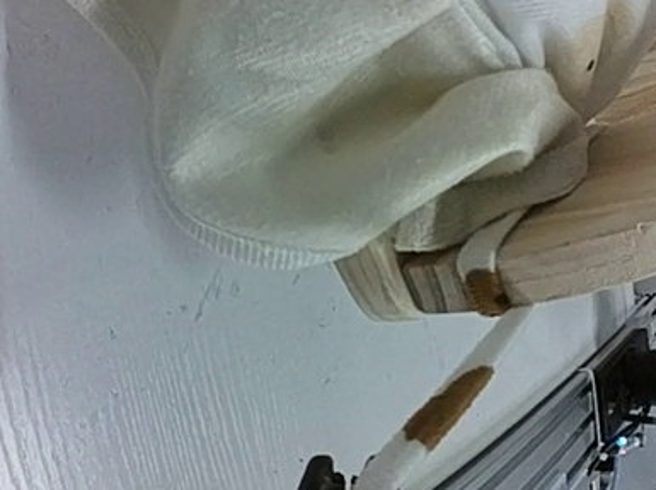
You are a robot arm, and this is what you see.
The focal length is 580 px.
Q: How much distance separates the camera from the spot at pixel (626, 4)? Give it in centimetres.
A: roughly 14.8 centimetres
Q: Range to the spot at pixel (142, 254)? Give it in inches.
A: roughly 8.5 inches
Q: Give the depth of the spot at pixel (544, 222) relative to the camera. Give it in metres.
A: roughly 0.141 metres
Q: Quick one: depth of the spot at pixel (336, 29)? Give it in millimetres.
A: roughly 127 millimetres
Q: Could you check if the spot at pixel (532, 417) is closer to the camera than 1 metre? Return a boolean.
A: true
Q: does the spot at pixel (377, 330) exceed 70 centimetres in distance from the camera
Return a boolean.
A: false
